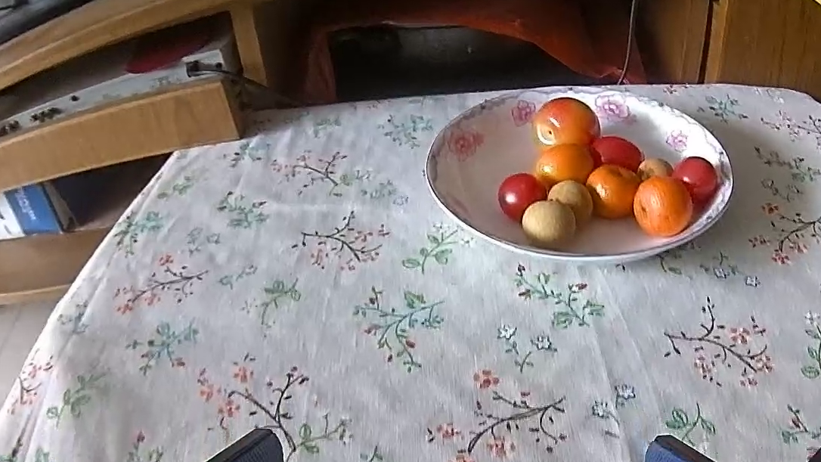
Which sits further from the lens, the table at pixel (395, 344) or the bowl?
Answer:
bowl
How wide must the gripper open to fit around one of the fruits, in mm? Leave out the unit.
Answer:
26
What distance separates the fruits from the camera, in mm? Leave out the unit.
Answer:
300
